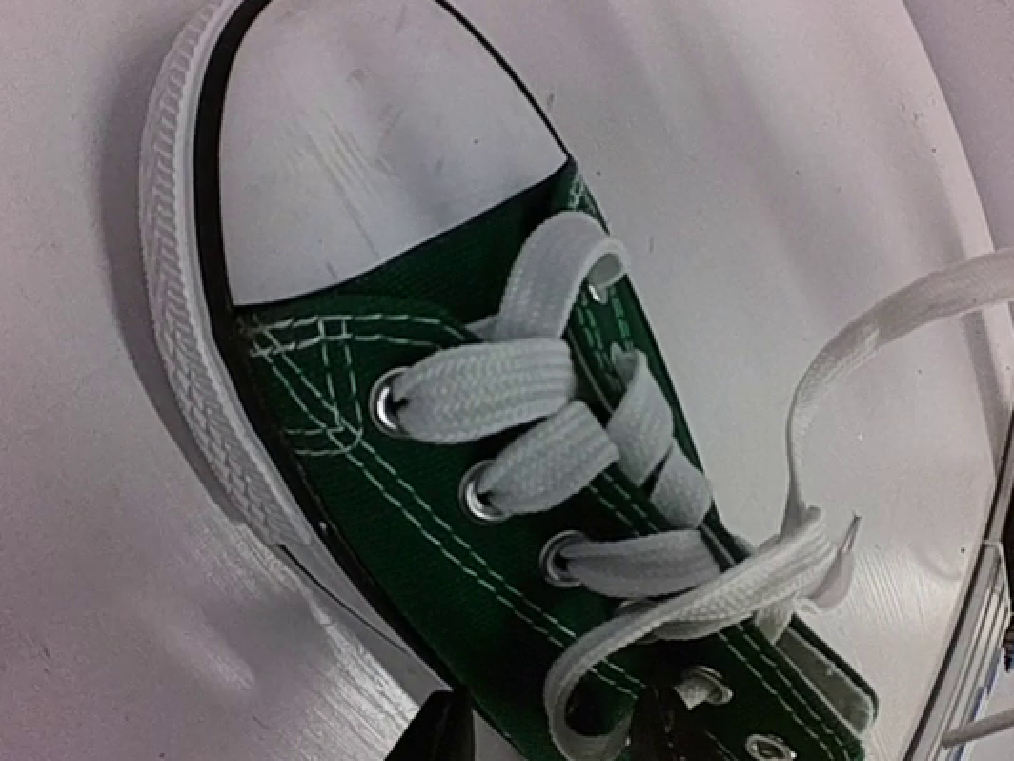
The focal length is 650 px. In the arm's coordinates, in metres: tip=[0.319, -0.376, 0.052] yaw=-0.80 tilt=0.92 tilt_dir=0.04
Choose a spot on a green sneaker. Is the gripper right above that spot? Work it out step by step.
Green sneaker: at (427, 395)
Spot straight below the gripper: (562, 711)
Error right in the picture ≈ -0.027 m
Error up in the picture ≈ 0.047 m
Picture right, in the arm's axes = (cos(yaw), sin(yaw)) = (cos(-0.80), sin(-0.80)) = (0.697, -0.717)
Picture up, in the arm's axes = (-sin(yaw), cos(yaw)) = (0.717, 0.697)
Move = error right × picture right + error up × picture up = -0.027 × (0.697, -0.717) + 0.047 × (0.717, 0.697) = (0.015, 0.052) m
Target = tip + move = (0.319, -0.376) + (0.015, 0.052) = (0.334, -0.324) m
Length of the move = √(0.015² + 0.052²) = 0.054 m
Lined up (within 0.02 m)? 0.054 ≥ 0.02, so no
